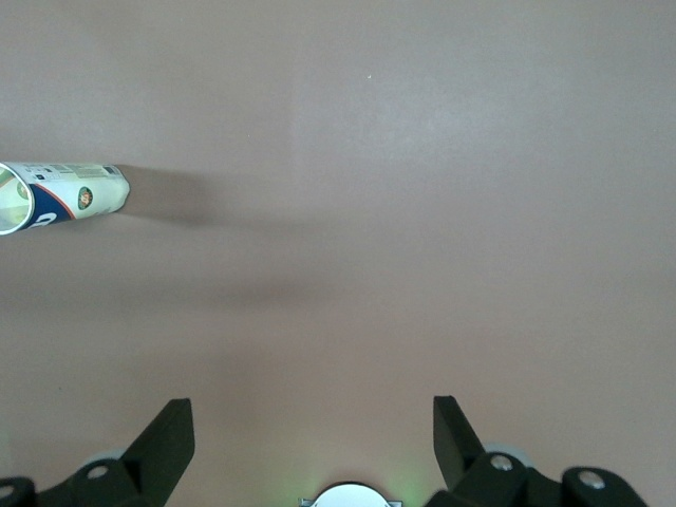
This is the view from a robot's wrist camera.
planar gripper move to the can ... left 0.308 meters and up 0.092 meters
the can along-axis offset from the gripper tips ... 0.286 meters
